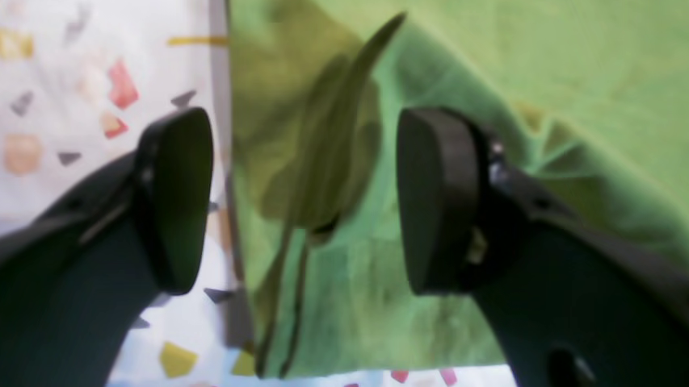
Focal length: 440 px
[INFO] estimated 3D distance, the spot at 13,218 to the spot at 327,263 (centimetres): 10.1
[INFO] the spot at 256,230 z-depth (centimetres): 14.8
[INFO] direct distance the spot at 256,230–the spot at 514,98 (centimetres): 11.1
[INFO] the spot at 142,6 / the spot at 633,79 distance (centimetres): 19.4
